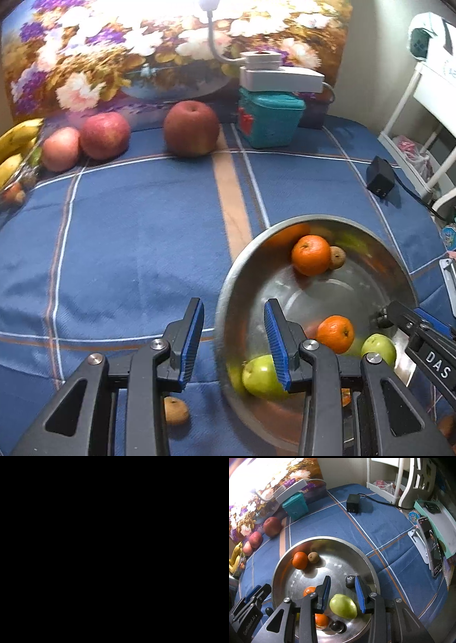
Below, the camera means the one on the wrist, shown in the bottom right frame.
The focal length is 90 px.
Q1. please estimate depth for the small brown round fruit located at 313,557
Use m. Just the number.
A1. 0.177

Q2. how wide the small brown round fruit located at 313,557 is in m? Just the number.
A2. 0.025

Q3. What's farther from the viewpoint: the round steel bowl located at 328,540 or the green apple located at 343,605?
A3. round steel bowl

